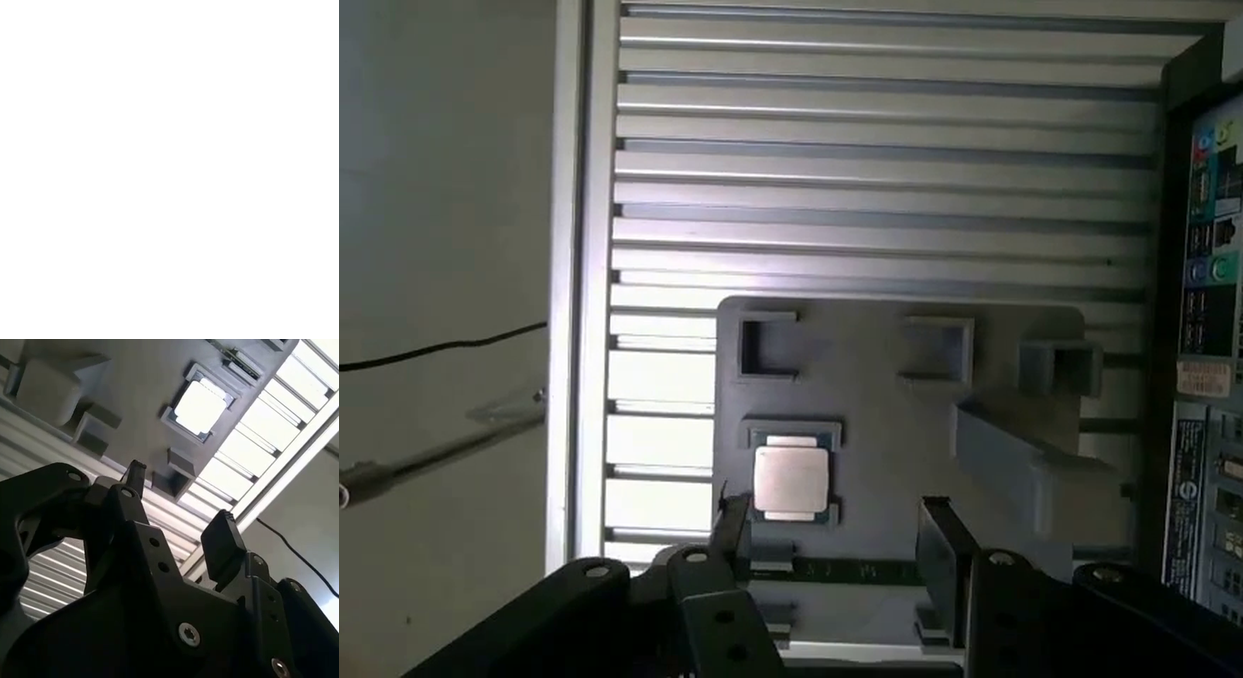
Pixel column 34, row 402 appears at a camera distance of 157 millimeters.
The cpu at pixel column 199, row 407 sits 278 millimeters from the camera.
The segment joining the cpu at pixel column 199, row 407 and pixel column 34, row 402 has a length of 167 millimeters.
The image puts pixel column 257, row 653 at a depth of 67 millimeters.
The distance from the camera to pixel column 214, row 551 is 138 millimeters.
Of pixel column 277, row 427 and pixel column 282, row 647, the more distant from the viewpoint is pixel column 277, row 427.
The distance separating pixel column 324, row 356 and pixel column 257, row 653 is roughly 310 millimeters.
